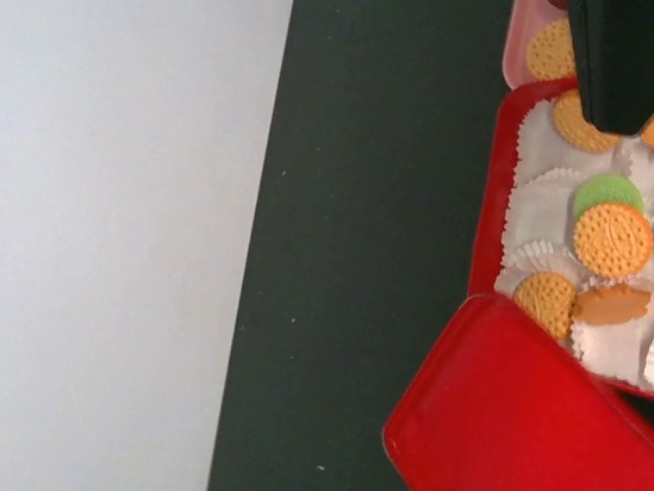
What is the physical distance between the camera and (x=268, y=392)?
22.80 inches

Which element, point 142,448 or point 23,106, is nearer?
point 23,106

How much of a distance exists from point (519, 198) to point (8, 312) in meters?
0.479

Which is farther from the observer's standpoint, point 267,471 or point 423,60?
point 267,471

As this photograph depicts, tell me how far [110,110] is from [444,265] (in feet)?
1.255

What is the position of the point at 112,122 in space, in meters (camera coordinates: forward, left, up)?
(0.564, 0.222, 0.128)

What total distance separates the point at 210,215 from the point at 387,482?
37.3cm

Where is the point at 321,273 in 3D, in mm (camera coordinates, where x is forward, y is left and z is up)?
(540, 5, -29)

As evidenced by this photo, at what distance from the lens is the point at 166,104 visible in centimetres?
60.0

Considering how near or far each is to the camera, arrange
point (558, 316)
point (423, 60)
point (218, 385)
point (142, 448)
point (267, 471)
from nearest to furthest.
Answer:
1. point (558, 316)
2. point (423, 60)
3. point (267, 471)
4. point (142, 448)
5. point (218, 385)

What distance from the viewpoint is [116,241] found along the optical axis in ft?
1.895

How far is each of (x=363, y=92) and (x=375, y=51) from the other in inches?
1.64

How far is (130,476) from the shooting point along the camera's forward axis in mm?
612

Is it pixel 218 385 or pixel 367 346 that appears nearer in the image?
pixel 367 346

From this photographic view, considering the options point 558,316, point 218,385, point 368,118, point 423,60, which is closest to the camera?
point 558,316

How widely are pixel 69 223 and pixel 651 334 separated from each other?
525mm

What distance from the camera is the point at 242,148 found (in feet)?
2.189

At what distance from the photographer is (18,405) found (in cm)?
53.2

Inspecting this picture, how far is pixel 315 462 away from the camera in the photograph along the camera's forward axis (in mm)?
510

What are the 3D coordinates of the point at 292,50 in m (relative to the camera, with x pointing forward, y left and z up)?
(0.635, 0.040, 0.233)

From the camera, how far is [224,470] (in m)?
0.622

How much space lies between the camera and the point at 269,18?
0.674 metres

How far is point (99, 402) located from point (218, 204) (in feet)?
0.854
